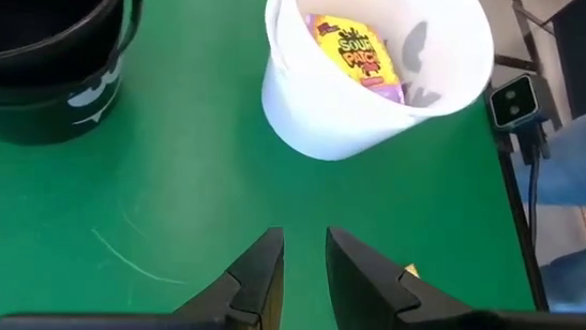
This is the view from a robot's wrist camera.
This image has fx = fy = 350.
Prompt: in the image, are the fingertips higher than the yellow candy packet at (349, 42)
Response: No.

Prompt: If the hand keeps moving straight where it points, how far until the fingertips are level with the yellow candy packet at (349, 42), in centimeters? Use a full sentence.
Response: Counting only the direction the gripper points, the yellow candy packet at (349, 42) is ahead of the jaw tips by 17.9 centimeters.

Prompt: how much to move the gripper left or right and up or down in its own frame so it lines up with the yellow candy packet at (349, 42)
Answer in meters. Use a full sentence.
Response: To line the gripper up with the yellow candy packet at (349, 42) in its own frame, it should move 0.043 meters right and 0.066 meters up.

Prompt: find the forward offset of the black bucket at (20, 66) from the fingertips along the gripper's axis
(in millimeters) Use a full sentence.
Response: Moving straight along its axis, the tool tip reaches the level of the black bucket at (20, 66) after 61 millimeters.

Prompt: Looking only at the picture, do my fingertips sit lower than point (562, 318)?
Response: No.

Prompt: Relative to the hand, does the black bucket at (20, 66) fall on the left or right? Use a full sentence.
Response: In the photo, the black bucket at (20, 66) is found to the left of the gripper.

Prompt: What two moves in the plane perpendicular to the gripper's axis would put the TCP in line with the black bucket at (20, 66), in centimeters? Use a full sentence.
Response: Aligning the claw with the black bucket at (20, 66) in the tool frame takes 12.2 centimeters left and 5.2 centimeters up.

